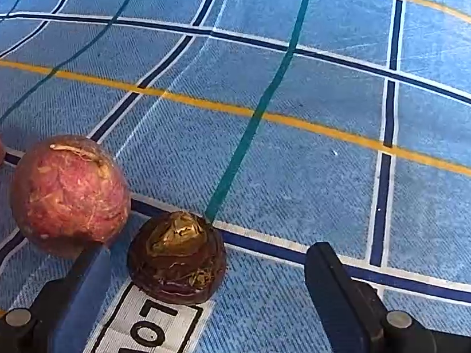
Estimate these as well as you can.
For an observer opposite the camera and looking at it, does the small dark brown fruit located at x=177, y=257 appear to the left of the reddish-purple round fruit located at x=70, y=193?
yes

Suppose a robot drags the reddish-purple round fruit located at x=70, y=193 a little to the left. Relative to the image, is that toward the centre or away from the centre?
away from the centre

